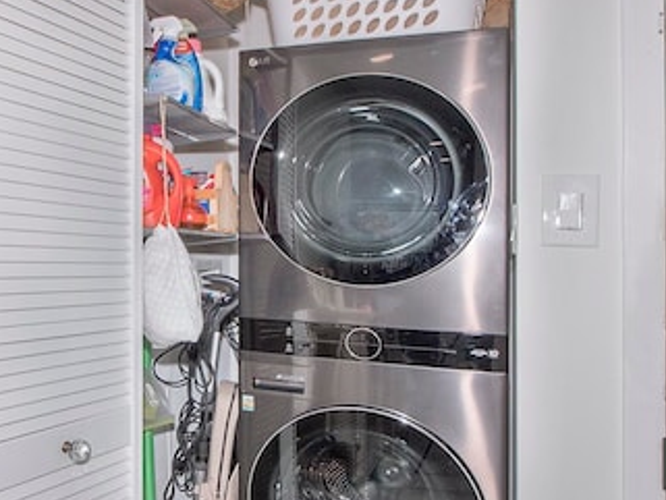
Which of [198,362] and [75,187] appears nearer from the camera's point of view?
[75,187]

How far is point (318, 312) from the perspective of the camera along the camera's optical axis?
79.8 inches

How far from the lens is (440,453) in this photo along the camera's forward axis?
191cm

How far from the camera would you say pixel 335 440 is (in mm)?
2014

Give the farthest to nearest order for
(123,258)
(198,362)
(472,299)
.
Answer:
(198,362) → (472,299) → (123,258)

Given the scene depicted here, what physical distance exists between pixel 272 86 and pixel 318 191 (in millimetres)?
348

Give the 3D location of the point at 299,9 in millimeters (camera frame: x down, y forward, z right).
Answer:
(-714, 2131, -113)

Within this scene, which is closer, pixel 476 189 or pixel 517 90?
pixel 517 90

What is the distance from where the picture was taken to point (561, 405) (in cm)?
147

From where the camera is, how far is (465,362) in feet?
6.24

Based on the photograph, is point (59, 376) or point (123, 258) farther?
point (123, 258)

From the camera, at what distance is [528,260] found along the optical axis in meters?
1.50

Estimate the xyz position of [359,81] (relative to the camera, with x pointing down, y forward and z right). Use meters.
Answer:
(-0.47, 2.03, 0.06)

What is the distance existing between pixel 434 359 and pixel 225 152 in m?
1.24

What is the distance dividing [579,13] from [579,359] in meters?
0.69

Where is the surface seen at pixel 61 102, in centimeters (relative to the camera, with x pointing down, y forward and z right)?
(-32, 140, -58)

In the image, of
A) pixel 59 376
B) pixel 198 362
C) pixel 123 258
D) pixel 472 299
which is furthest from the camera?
pixel 198 362

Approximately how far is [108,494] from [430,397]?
0.91 metres

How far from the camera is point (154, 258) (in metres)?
1.77

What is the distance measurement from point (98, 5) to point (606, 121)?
3.65 feet

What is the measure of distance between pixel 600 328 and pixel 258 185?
105cm

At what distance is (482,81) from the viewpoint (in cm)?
194

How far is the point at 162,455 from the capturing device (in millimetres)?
2271
